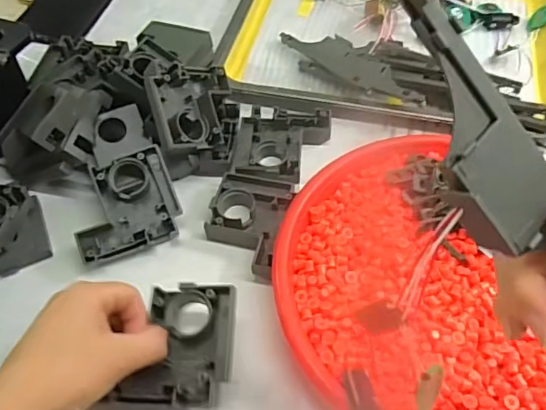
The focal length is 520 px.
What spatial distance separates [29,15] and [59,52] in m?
0.123

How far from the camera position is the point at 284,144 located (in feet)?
1.557

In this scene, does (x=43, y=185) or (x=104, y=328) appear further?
(x=43, y=185)

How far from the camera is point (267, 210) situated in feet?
1.439

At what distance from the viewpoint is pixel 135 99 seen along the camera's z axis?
1.474 ft

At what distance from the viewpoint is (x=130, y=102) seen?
45.7cm

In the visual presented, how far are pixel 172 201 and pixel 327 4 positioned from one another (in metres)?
0.335

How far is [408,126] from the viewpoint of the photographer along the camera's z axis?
49.7 cm

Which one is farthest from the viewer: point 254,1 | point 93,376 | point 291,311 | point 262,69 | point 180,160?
point 254,1

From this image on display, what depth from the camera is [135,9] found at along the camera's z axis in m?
0.620

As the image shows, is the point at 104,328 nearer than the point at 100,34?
Yes

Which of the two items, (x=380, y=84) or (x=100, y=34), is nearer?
(x=380, y=84)

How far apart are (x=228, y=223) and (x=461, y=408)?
209 millimetres

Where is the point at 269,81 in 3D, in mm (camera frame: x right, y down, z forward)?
(-4, -130, 533)

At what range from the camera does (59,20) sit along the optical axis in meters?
0.668

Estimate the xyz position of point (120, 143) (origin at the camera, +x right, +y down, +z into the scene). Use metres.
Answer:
(-0.133, -0.054, 0.446)

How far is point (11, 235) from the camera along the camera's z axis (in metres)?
0.399

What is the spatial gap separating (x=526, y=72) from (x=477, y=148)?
1.373 feet

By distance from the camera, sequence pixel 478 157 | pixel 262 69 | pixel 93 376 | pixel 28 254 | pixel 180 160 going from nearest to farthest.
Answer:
pixel 478 157, pixel 93 376, pixel 28 254, pixel 180 160, pixel 262 69

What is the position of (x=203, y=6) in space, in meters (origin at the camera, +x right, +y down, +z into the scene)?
(-0.085, -0.243, 0.620)

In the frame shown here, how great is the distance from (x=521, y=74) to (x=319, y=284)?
12.74 inches

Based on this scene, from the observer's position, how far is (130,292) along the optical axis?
345mm

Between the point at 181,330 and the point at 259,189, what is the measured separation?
133mm
